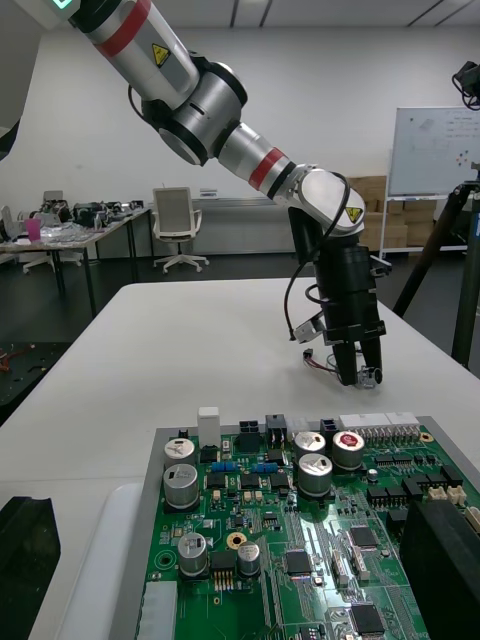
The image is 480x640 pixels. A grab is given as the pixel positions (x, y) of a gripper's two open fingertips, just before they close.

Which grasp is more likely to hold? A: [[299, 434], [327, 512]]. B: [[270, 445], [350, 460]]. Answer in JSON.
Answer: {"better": "A", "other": "blocked"}

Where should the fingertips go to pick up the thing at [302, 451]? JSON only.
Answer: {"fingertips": [[268, 449], [350, 502]]}

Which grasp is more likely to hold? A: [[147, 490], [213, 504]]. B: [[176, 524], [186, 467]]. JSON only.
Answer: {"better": "A", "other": "blocked"}

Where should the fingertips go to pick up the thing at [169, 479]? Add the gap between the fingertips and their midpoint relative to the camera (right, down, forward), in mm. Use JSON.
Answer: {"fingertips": [[144, 499], [219, 487]], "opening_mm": 39, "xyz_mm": [-27, 91, 206]}

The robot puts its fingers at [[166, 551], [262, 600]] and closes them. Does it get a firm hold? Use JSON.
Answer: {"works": true}

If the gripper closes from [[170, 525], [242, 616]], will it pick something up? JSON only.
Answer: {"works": true}

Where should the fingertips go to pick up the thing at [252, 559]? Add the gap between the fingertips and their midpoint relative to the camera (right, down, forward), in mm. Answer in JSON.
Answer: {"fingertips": [[217, 521], [221, 611]], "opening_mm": 42, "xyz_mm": [-7, 105, 170]}

